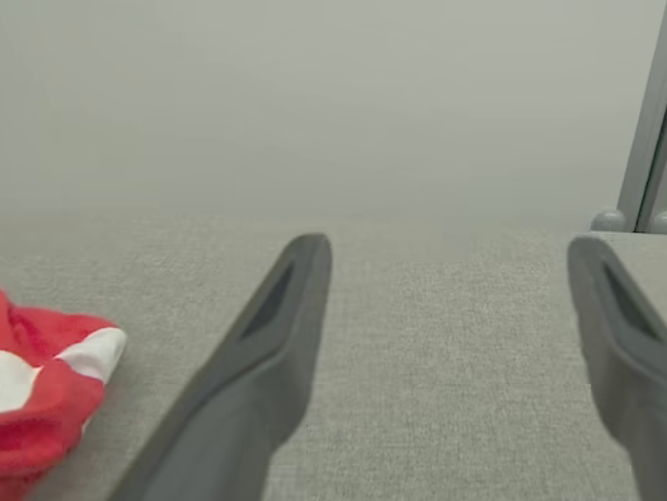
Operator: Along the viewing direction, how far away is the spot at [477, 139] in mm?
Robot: Approximately 671 mm.
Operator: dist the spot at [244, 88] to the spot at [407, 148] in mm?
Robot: Approximately 184 mm.
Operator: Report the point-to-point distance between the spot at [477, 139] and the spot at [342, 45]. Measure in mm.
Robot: Approximately 176 mm.
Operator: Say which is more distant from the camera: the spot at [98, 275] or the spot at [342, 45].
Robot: The spot at [342, 45].
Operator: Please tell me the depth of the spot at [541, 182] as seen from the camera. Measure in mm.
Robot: Approximately 686 mm.
